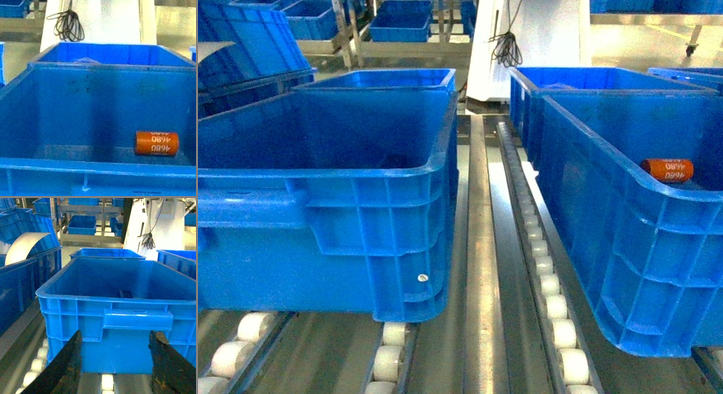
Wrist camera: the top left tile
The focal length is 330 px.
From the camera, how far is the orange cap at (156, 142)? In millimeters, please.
599 millimeters
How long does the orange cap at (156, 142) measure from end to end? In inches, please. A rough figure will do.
3 inches
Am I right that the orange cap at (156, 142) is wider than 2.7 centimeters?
yep
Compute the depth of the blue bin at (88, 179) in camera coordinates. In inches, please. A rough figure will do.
9 inches
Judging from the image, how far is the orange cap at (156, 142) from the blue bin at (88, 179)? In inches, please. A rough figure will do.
16 inches
